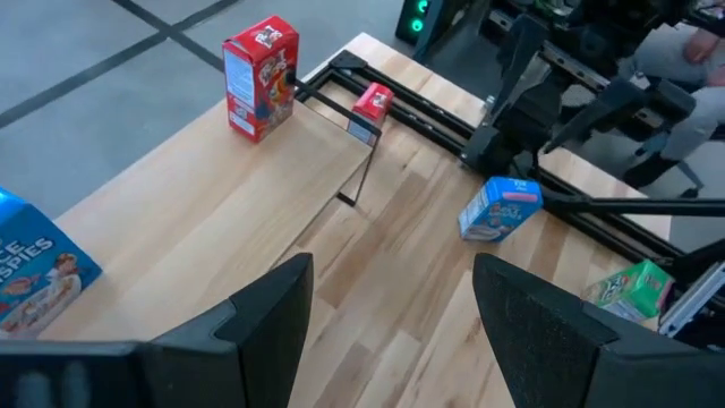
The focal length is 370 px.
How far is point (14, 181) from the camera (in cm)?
140.0
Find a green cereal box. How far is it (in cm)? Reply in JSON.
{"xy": [630, 294], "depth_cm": 48.8}
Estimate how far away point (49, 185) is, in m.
1.420
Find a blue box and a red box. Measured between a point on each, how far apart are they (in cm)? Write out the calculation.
Blue box: at (506, 202), depth: about 52.8 cm
Red box: at (261, 50), depth: about 35.9 cm
Gap in the image plane: about 34.0 cm
Depth gap = 52.8 - 35.9 = 16.9 cm
Distance = sqrt(gap in the image plane^2 + depth gap^2) = sqrt(34.0^2 + 16.9^2) = 38.0 cm
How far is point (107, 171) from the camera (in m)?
1.498
